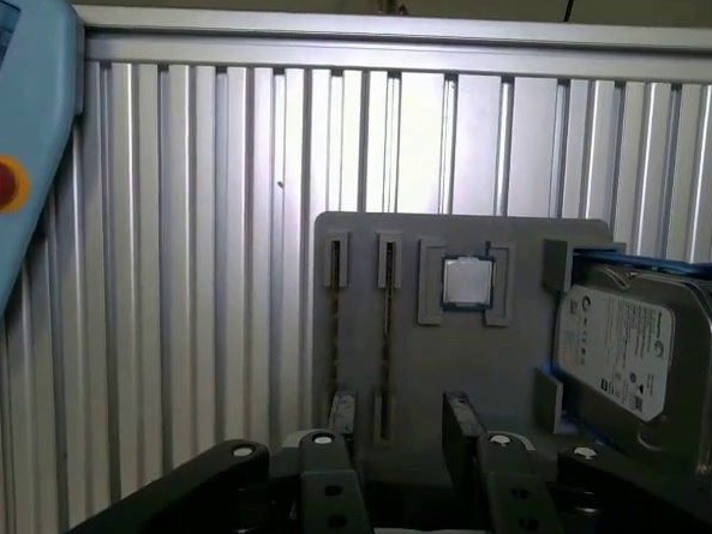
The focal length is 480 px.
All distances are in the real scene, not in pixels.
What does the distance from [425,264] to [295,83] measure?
0.153 m

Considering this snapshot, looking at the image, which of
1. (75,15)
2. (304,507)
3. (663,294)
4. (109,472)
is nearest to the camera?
(304,507)

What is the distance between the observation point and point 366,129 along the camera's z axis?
1.087ft

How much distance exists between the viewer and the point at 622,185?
0.333 m

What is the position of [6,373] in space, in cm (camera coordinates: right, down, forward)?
(-26.0, 8.0, 35.2)

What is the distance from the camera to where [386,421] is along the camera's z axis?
0.331m

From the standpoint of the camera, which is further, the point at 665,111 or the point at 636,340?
the point at 665,111

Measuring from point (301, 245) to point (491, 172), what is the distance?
143mm

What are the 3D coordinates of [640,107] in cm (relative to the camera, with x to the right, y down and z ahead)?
(19.9, -11.2, 32.8)

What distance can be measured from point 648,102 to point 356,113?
0.206m

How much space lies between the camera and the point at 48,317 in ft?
1.128

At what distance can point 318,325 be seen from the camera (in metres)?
0.337

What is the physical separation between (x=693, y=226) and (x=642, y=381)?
0.167 meters

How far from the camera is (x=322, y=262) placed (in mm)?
331

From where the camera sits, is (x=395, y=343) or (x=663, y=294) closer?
(x=663, y=294)

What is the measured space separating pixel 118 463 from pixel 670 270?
384 millimetres

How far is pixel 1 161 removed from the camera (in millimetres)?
302

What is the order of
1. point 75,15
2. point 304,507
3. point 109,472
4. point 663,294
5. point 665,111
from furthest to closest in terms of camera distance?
1. point 109,472
2. point 665,111
3. point 75,15
4. point 663,294
5. point 304,507

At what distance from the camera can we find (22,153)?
0.302 m

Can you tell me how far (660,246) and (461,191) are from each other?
0.151 meters

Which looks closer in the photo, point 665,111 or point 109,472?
point 665,111

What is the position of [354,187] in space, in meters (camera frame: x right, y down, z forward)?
(-0.001, -0.056, 0.335)

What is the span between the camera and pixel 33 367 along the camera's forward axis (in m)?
0.350
